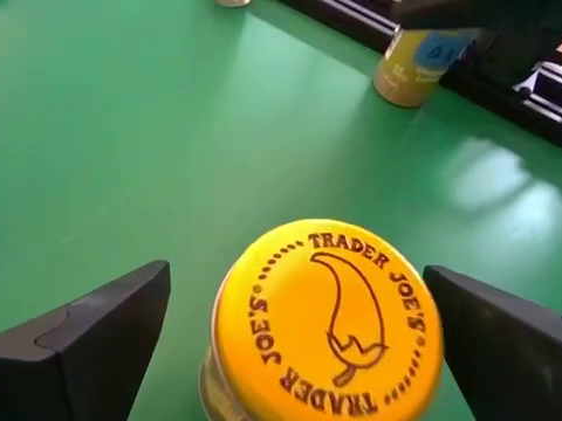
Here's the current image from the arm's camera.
Prompt: Which is the more faraway one, point x=487, y=356 or point x=500, y=97? Answer in a sentence.
Response: Point x=500, y=97 sits farther back.

Prompt: For this image, determine the depth of point x=35, y=243. Tell me briefly.
Response: Approximately 17.4 cm.

Prompt: Is point x=198, y=261 or the yellow lid @ x=328, y=316 the nearer one? Answer in a sentence.
Response: Pretty sure it's the yellow lid @ x=328, y=316.

